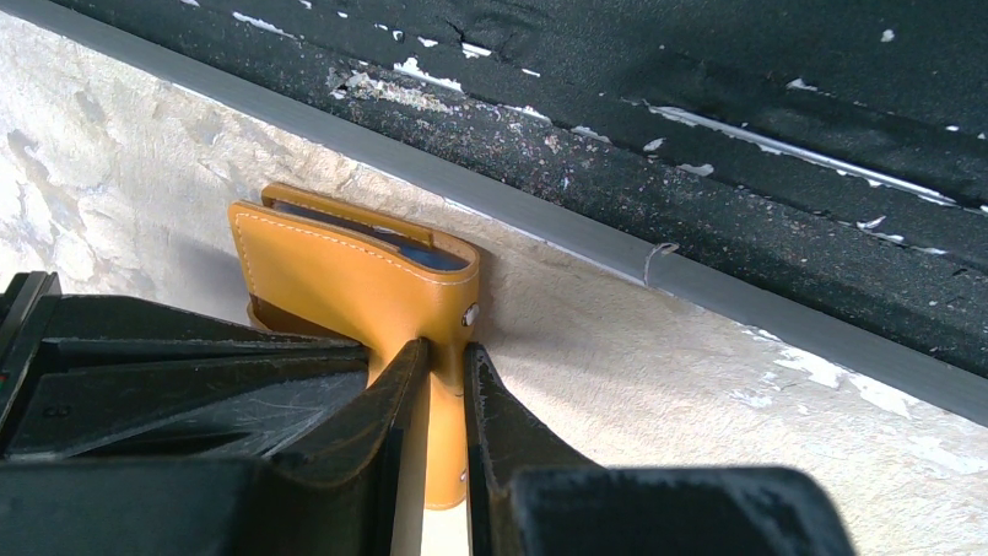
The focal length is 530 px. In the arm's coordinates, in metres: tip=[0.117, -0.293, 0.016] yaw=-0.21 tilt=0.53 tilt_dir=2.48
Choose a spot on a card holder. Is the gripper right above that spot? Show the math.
Card holder: at (354, 273)
Where the gripper would land: (464, 331)
Error right in the image ≈ -0.026 m
Error up in the image ≈ 0.021 m
Image right, in the arm's axes = (cos(yaw), sin(yaw)) = (cos(-0.21), sin(-0.21)) = (0.978, -0.208)
Image up, in the arm's axes = (-sin(yaw), cos(yaw)) = (0.208, 0.978)
Move = error right · image right + error up · image up = -0.026 · (0.978, -0.208) + 0.021 · (0.208, 0.978) = (-0.021, 0.026) m
Target = tip + move = (0.117, -0.293) + (-0.021, 0.026) = (0.096, -0.267) m
Length of the move = √((-0.021)² + 0.026²) = 0.033 m
Lined up (within 0.02 m)? 0.033 ≥ 0.02, so no
